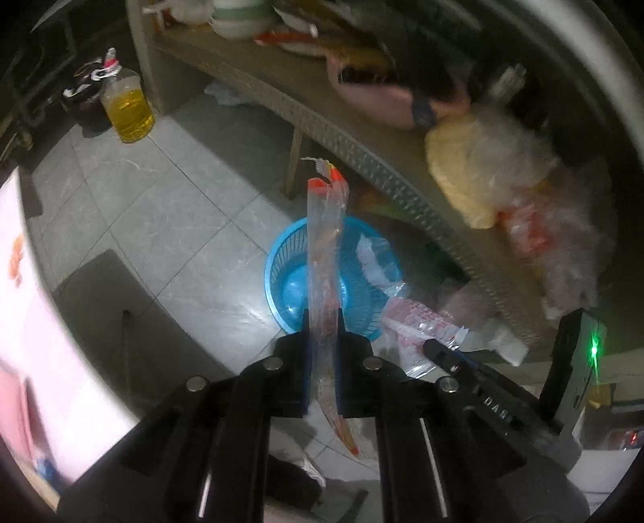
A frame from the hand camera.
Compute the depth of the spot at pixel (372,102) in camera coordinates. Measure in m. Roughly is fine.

That's 0.32 m.

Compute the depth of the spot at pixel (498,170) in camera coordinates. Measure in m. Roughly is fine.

That's 0.29 m.

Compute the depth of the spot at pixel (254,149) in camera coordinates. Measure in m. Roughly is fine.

That's 0.74 m.

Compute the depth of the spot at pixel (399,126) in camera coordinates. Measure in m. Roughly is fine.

That's 0.37 m.

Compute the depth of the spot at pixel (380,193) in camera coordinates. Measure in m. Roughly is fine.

That's 0.61 m.

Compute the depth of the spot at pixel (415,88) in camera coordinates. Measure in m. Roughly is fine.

That's 0.26 m.

